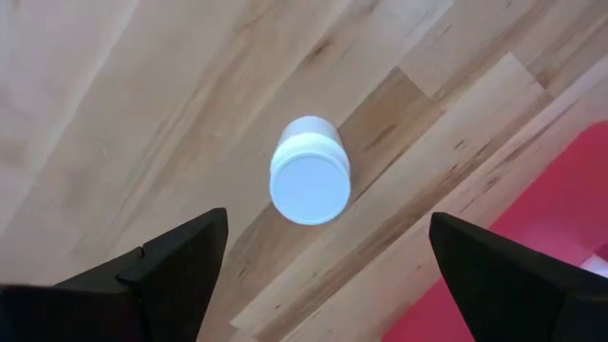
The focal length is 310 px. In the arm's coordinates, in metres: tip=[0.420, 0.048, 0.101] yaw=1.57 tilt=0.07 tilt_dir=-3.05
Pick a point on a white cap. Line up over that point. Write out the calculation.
White cap: pixel (309, 164)
Going straight down, the gripper lands at: (329, 199)
Error right in the picture ≈ -0.009 m
Error up in the picture ≈ 0.016 m
Picture right, in the arm's axes = (cos(yaw), sin(yaw)) = (cos(1.57), sin(1.57)) = (0.001, 1.000)
Picture up, in the arm's axes = (-sin(yaw), cos(yaw)) = (-1.000, 0.001)
Move = error right · picture right + error up · picture up = -0.009 · (0.001, 1.000) + 0.016 · (-1.000, 0.001) = (-0.016, -0.009) m
Goal = tip + move = (0.420, 0.048) + (-0.016, -0.009) = (0.404, 0.039) m
Length of the move = √((-0.016)² + (-0.009)²) = 0.018 m
Lined up before moving (within 0.02 m)? 0.018 < 0.02, so yes
